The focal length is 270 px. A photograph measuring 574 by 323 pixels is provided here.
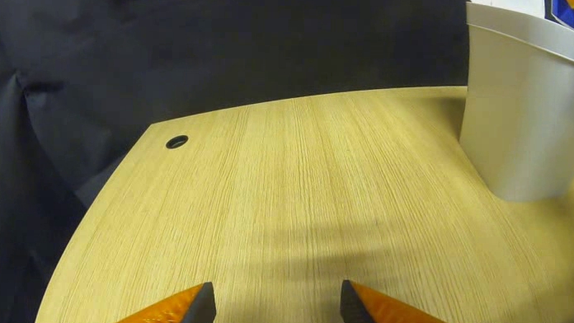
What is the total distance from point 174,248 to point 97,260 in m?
0.13

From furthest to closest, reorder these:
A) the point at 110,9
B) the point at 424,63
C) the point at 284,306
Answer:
1. the point at 424,63
2. the point at 110,9
3. the point at 284,306

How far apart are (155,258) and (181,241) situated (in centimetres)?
4.1

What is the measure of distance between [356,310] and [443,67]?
550 mm

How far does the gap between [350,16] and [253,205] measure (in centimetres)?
39.2

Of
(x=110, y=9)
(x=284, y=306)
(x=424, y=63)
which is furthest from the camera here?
(x=424, y=63)

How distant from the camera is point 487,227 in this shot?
0.22 meters

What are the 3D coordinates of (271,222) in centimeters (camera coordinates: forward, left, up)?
(28.9, 1.7, -7.8)

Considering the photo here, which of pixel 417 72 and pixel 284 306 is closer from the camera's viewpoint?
pixel 284 306

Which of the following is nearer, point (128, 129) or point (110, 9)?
point (110, 9)

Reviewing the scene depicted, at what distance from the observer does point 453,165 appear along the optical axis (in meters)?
0.31

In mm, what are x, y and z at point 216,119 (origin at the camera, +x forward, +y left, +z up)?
(517, 144, 100)

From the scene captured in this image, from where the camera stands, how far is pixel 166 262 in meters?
0.26

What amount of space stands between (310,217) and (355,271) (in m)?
0.09

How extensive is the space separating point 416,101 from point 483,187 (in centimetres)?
25.5

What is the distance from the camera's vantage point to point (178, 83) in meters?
0.47

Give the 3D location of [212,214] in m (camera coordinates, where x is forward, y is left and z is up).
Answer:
(0.312, 0.094, -0.075)

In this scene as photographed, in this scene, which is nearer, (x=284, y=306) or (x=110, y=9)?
(x=284, y=306)

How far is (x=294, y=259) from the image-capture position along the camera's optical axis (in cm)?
24.3

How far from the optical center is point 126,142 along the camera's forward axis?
1.690 feet

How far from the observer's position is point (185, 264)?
252mm

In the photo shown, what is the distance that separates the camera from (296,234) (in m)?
0.27

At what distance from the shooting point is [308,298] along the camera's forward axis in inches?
8.01
